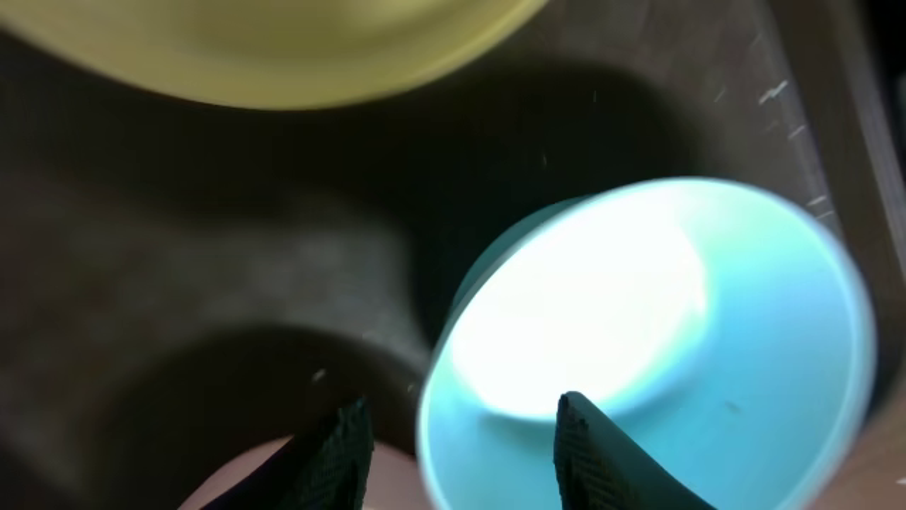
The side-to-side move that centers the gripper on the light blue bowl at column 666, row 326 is 7.1 cm right.
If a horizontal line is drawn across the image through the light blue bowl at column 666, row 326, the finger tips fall below it.
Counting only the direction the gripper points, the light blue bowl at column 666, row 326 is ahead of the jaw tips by 5.6 cm.
